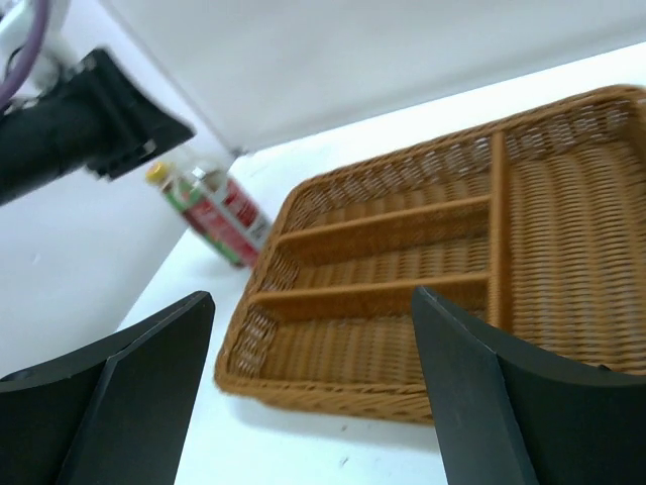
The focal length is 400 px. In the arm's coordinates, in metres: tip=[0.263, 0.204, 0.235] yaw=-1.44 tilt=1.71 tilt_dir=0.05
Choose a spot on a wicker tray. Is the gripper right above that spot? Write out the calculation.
Wicker tray: pixel (337, 278)
Spot straight below the gripper: (481, 470)
Offset right in the image: about -0.101 m
Offset up in the image: about 0.228 m
Image right, in the arm's axes = (cos(yaw), sin(yaw)) = (cos(-1.44), sin(-1.44)) = (0.130, -0.991)
Image up, in the arm's axes = (-sin(yaw), cos(yaw)) = (0.991, 0.130)
Move = offset right * image right + offset up * image up = -0.101 * (0.130, -0.991) + 0.228 * (0.991, 0.130) = (0.213, 0.130) m
New position = tip + move = (0.263, 0.204) + (0.213, 0.130) = (0.476, 0.334) m
Distance to move = sqrt(0.213^2 + 0.130^2) = 0.250 m
Lined up (within 0.02 m)? 0.250 >= 0.02, so no
